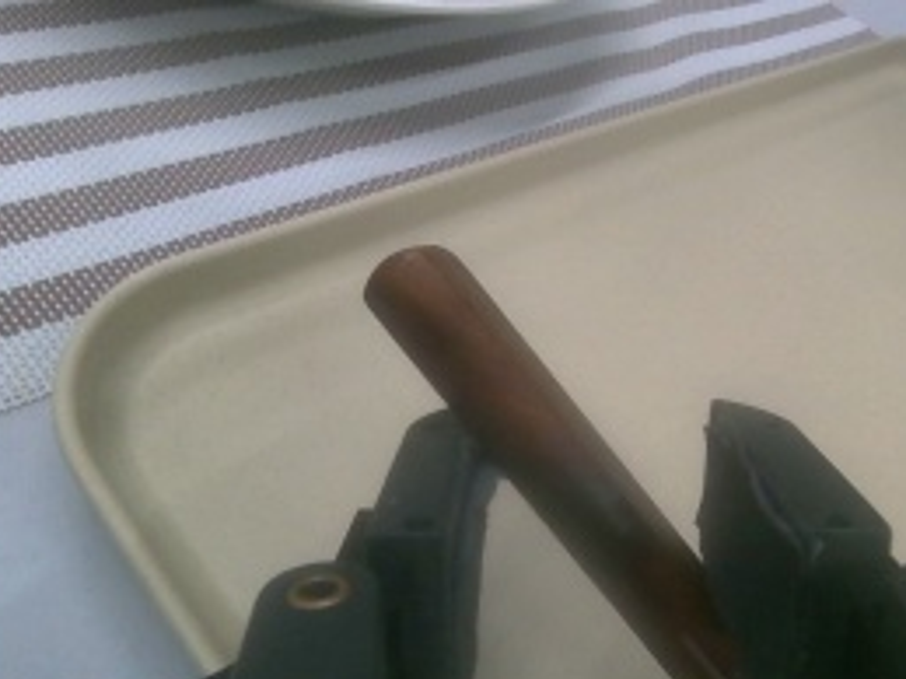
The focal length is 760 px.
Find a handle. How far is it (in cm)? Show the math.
Pixel: (568, 474)
Endpoints: (592, 579), (665, 520)
Size in the image = √((665 − 592)² + (579 − 520)²) = 94 px
Physical size ≈ 1.2 cm
Distance from the camera = focal length × physical size ÷ size in the image = 760 × 1.2 ÷ 94 = 9.7 cm
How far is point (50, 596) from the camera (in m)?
0.117
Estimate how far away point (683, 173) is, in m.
0.229
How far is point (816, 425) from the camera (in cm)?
18.5
